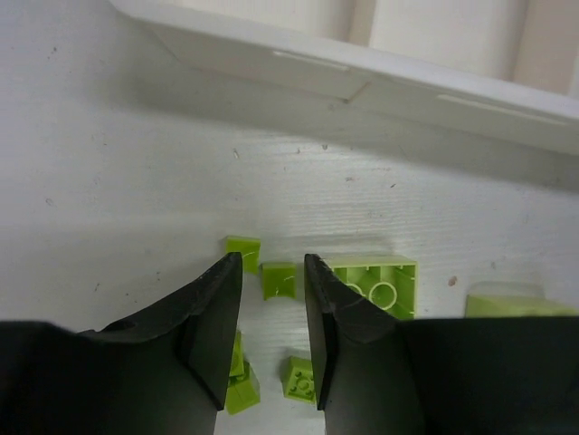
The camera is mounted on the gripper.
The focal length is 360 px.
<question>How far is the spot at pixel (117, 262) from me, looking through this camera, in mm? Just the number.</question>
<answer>168</answer>
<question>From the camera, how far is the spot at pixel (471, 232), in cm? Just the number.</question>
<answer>18.8</answer>
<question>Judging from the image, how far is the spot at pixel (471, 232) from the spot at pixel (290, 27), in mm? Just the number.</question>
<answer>139</answer>
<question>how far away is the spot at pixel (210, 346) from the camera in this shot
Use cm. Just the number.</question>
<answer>9.8</answer>
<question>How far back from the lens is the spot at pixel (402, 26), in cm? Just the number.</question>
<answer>17.0</answer>
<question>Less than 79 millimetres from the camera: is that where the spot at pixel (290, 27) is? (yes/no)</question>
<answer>No</answer>
